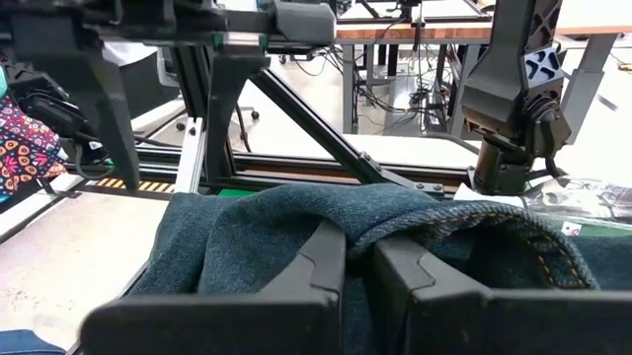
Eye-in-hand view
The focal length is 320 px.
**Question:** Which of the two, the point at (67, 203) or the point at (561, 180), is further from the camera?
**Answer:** The point at (67, 203)

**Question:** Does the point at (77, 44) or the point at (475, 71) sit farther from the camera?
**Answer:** The point at (475, 71)

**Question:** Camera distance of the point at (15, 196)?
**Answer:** About 1764 mm

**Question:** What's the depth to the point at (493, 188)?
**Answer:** About 349 mm

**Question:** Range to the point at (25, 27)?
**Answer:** About 149 mm

